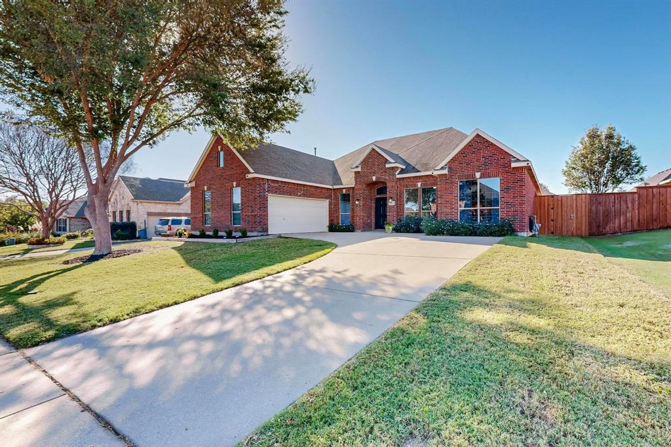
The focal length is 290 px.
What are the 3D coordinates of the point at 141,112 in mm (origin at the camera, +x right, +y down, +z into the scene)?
(-8532, -4878, 12664)

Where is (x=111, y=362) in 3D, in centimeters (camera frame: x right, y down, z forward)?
(-233, 144, 299)

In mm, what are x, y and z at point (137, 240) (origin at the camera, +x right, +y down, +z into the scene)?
(-13070, 1145, 19016)

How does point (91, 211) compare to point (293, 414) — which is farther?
point (91, 211)

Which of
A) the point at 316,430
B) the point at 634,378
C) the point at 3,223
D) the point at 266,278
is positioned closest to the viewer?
the point at 316,430

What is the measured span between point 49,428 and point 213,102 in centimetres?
1010

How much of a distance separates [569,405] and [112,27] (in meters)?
11.7

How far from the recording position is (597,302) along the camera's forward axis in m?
4.15

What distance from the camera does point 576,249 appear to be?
904 cm

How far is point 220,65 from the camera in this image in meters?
10.4

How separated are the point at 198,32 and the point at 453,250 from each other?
35.7 feet

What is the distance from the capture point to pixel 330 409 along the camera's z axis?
210cm

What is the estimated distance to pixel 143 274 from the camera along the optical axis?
23.7 feet

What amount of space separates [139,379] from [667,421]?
4050 mm

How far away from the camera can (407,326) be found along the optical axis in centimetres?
352

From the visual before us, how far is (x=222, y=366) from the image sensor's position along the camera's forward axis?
2.83 metres

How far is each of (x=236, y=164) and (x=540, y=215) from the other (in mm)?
16703

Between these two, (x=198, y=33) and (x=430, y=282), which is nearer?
(x=430, y=282)

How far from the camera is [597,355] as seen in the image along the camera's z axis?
2686mm

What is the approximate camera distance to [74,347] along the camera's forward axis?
338cm

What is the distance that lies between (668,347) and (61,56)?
12813 mm

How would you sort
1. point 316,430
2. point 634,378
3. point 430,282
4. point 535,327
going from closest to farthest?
1. point 316,430
2. point 634,378
3. point 535,327
4. point 430,282

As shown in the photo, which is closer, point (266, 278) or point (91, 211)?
point (266, 278)
